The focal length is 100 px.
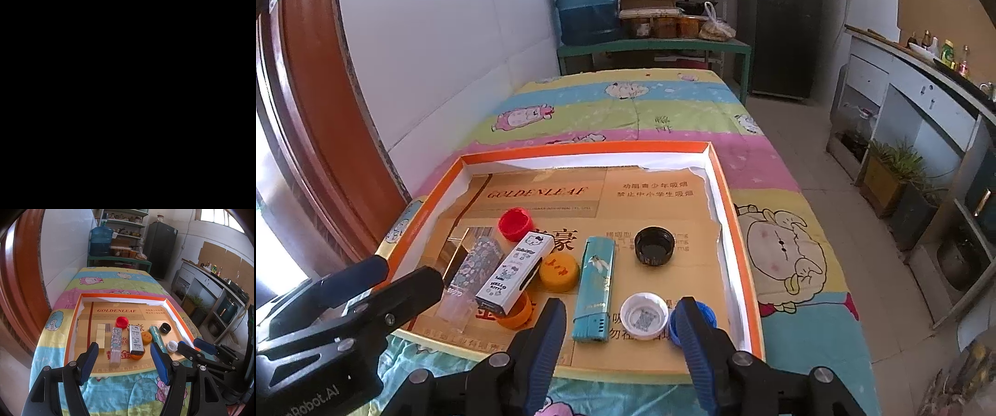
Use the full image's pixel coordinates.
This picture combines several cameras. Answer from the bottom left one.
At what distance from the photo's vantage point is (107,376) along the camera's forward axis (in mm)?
148

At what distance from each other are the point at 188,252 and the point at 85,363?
8.091 ft

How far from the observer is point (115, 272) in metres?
0.557

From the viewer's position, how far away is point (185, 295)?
1291mm

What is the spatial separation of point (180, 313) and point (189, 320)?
0.045 meters

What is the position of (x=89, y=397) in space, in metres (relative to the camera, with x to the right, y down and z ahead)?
(-0.060, 0.133, 0.115)

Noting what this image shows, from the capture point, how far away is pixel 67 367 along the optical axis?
0.065m

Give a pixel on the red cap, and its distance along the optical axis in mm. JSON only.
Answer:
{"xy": [122, 322], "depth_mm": 240}

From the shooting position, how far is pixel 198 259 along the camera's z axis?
1.288 metres

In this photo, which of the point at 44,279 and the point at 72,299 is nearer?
the point at 44,279

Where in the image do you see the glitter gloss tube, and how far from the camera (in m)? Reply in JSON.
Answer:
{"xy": [116, 344], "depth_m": 0.182}

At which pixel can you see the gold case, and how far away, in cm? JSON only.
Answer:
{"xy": [100, 336], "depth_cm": 19.0}

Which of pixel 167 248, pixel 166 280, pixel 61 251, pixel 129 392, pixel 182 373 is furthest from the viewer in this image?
pixel 166 280

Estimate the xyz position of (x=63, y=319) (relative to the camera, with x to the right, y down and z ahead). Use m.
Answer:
(-0.167, 0.004, 0.227)

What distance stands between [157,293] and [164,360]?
414 millimetres

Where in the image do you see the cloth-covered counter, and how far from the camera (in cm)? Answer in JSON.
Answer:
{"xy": [114, 279], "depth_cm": 47.1}

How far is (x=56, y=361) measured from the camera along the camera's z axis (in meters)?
0.146

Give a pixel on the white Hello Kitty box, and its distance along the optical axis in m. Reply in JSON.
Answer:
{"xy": [135, 340], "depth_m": 0.192}

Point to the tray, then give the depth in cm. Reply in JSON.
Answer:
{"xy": [154, 316], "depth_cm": 29.2}

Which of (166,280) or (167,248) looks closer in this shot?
(167,248)

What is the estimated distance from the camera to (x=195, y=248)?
1.231 meters

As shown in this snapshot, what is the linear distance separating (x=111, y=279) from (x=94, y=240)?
0.828 meters

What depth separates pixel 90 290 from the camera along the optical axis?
1.152ft
